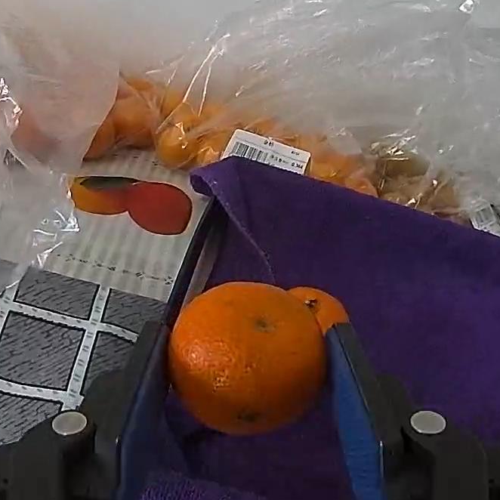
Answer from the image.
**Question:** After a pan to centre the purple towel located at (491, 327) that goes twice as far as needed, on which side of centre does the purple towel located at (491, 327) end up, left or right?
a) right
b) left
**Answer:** b

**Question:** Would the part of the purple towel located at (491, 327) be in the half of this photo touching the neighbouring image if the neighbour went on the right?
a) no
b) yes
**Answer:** b

